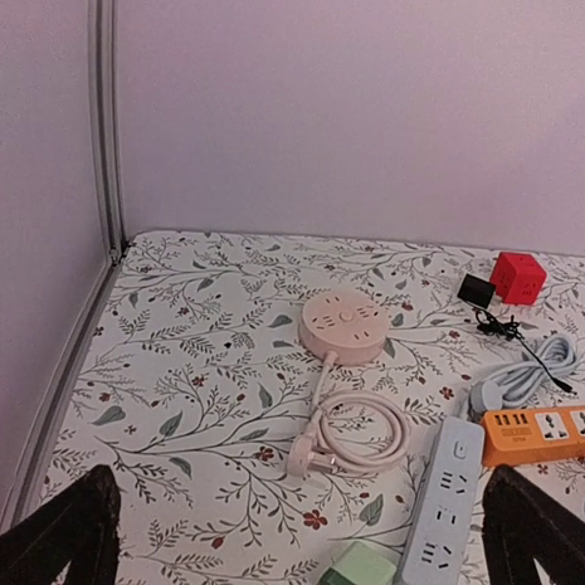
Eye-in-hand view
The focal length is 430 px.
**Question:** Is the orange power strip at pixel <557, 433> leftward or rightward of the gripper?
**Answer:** Easy: right.

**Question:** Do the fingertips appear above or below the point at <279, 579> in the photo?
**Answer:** In the photo, the fingertips are above the point at <279, 579>.

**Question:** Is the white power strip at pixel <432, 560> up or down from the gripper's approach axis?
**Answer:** In the gripper's own frame, pointing straight at the white power strip at pixel <432, 560> requires the gripper to move down.

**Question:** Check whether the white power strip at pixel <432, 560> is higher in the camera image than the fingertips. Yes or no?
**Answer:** No.

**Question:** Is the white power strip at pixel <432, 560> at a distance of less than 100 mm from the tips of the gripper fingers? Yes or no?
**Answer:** no

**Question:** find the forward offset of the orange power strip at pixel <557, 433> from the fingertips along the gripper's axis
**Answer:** That'd be 198 mm.

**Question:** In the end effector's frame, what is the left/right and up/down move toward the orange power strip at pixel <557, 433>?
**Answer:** The gripper should go 257 mm right and 206 mm down.

